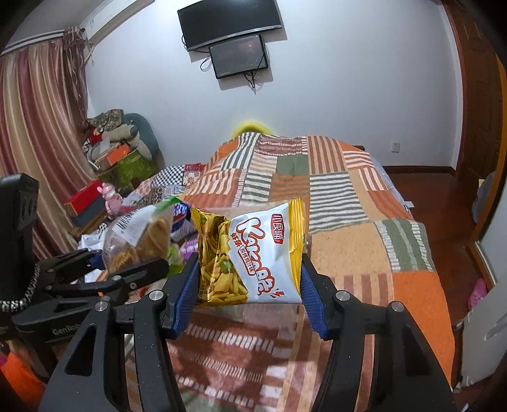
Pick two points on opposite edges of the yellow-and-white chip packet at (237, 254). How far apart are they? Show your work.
Actual size ≈ 5.7 cm
Edge pixels: (199, 257), (302, 250)
Apparent size = sqrt((302 - 199)^2 + (257 - 250)^2) = 103 px
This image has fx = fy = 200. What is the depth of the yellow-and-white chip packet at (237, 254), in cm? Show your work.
Distance from the camera = focal length * actual size / apparent size = 200 * 5.7 / 103 = 11.1 cm
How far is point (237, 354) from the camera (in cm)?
17.4
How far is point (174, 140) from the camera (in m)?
1.627
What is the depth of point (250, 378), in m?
0.146
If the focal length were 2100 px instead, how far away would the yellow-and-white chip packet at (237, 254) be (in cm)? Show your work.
Distance from the camera = focal length * actual size / apparent size = 2100 * 5.7 / 103 = 116.2 cm
